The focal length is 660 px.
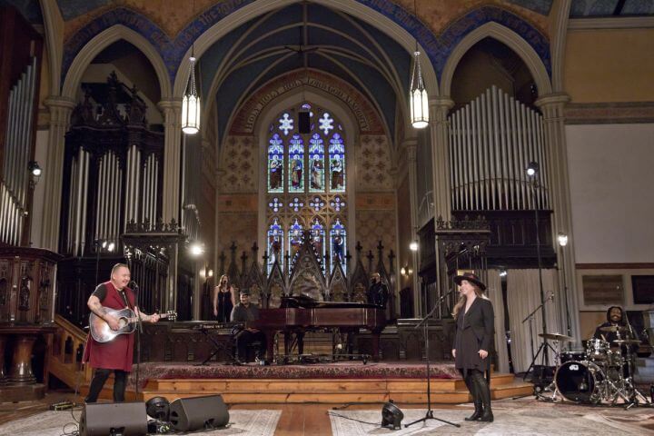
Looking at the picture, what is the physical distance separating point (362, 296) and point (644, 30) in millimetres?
10934

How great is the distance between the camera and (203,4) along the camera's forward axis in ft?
51.8

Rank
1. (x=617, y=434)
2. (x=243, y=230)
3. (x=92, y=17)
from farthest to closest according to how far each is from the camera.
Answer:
(x=243, y=230) > (x=92, y=17) > (x=617, y=434)

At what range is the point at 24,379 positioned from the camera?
9344 mm

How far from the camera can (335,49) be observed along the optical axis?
68.4ft

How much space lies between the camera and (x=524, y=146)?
15.3 m

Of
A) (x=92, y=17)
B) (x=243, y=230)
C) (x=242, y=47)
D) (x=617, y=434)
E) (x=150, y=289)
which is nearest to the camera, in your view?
(x=617, y=434)

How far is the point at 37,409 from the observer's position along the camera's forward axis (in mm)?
8078

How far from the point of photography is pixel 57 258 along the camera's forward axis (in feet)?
33.1

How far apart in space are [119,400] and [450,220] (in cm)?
963

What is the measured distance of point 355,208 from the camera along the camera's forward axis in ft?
74.6

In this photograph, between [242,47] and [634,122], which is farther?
[242,47]

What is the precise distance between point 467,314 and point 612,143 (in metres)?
9.82

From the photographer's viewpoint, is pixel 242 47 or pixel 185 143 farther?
pixel 242 47

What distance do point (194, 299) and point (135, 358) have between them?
6.08 meters

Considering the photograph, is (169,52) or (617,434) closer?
(617,434)

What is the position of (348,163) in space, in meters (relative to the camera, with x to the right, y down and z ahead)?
(0.75, -1.93, 23.31)

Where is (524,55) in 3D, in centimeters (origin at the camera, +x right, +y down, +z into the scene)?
(462, -379, 1548)

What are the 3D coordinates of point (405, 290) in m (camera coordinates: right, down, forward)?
(2.39, 2.19, 20.11)

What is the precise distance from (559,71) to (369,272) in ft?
30.0

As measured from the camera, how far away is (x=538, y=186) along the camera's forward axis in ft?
49.4

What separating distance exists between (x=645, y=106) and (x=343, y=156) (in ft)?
35.4

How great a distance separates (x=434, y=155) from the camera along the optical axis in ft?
50.2
